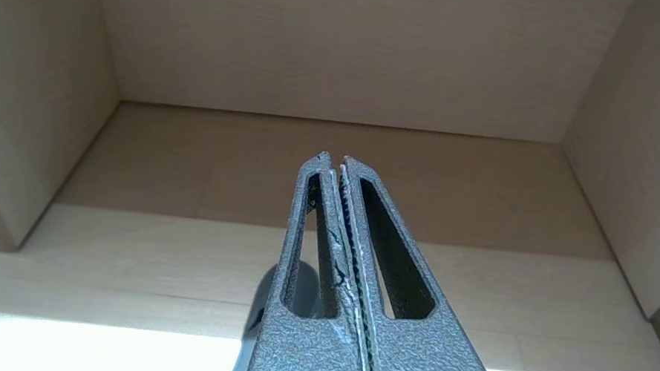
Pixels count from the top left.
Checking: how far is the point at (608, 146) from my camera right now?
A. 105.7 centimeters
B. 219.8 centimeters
A.

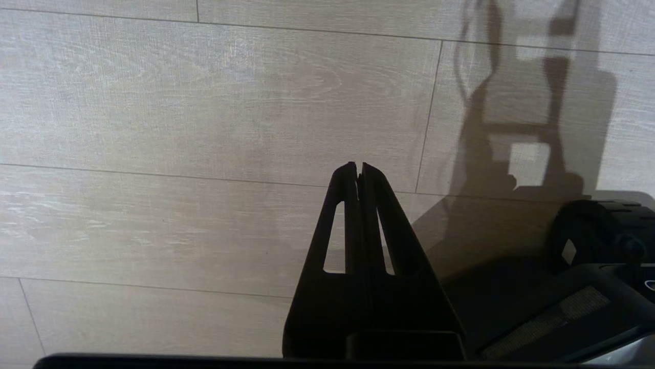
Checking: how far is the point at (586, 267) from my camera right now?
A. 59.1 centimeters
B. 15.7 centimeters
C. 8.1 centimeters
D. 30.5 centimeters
D.

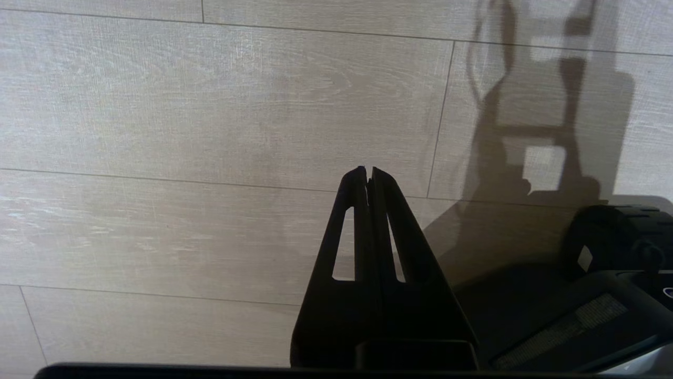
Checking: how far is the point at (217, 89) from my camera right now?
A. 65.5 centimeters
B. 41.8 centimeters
B.

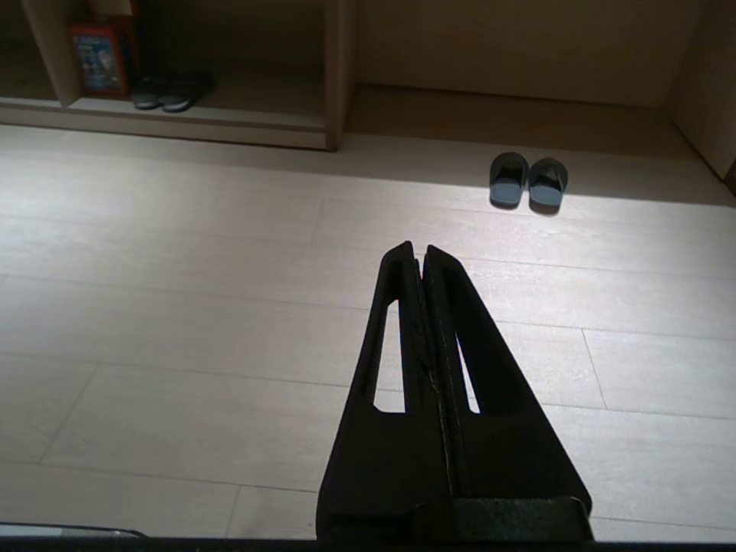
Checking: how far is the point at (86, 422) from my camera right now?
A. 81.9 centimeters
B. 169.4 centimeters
A.

